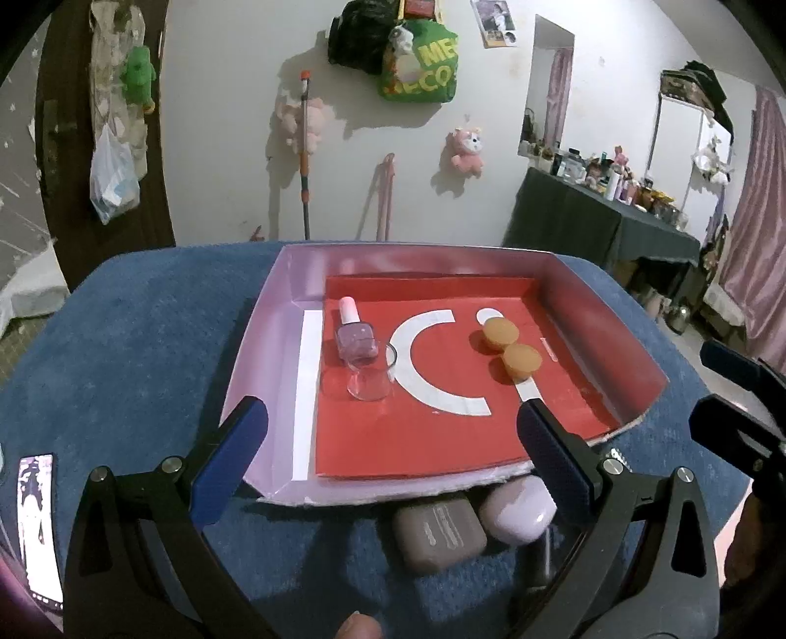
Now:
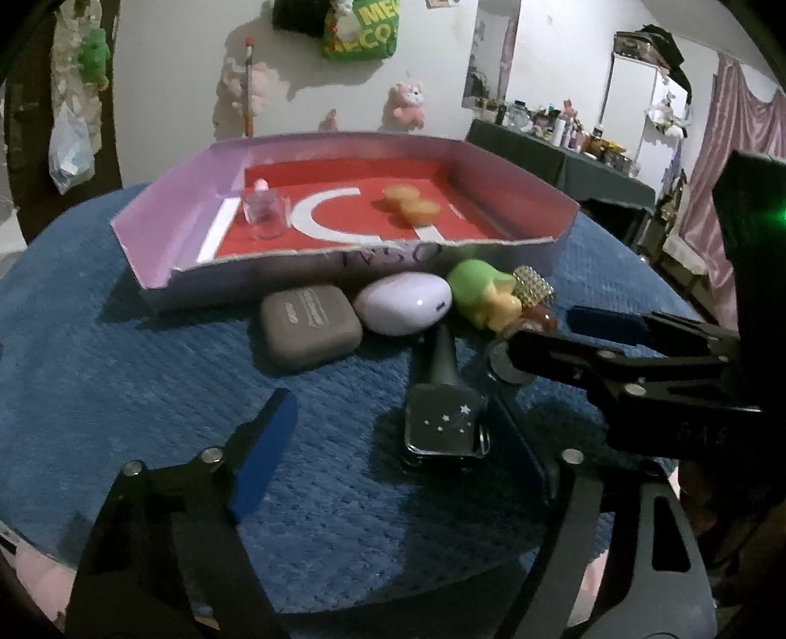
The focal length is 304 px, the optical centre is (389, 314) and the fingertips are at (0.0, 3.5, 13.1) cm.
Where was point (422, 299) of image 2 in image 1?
[540, 516]
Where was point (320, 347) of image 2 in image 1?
[454, 562]
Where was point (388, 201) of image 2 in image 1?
[487, 342]
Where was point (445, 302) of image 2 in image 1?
[554, 510]
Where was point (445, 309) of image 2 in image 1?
[553, 515]
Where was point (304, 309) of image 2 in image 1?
[440, 529]
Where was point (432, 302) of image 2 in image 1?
[547, 517]
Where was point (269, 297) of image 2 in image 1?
[404, 512]
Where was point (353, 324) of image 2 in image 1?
[481, 537]
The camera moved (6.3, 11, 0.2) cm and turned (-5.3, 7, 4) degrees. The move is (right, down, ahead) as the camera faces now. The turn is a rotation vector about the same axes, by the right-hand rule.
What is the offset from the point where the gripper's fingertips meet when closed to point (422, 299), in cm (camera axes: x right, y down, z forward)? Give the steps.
Match in image 1: (540, 516)
Lens distortion: too large to triangulate
Depth ≈ 15.2 cm
Right of the camera = (x - centre x) × depth / focal length = (422 - 389) × 15.2 / 304 = 1.6 cm
Down from the camera = (y - centre y) × depth / focal length = (299 - 314) × 15.2 / 304 = -0.8 cm
From the fingertips = (right, down, depth) - fingertips = (1.6, -0.8, 15.2) - (0.0, 3.5, 13.1) = (1.6, -4.3, 2.1) cm
Between the fingers? no
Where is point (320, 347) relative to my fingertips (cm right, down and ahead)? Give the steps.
Match in image 1: (454, 562)
Lens distortion: too large to triangulate
Depth ≈ 14.0 cm
Right of the camera = (x - centre x) × depth / focal length = (320 - 389) × 14.0 / 304 = -3.2 cm
Down from the camera = (y - centre y) × depth / focal length = (347 - 314) × 14.0 / 304 = 1.5 cm
From the fingertips = (right, down, depth) - fingertips = (-3.2, 1.5, 14.0) - (0.0, 3.5, 13.1) = (-3.2, -2.0, 0.9) cm
Between the fingers? maybe
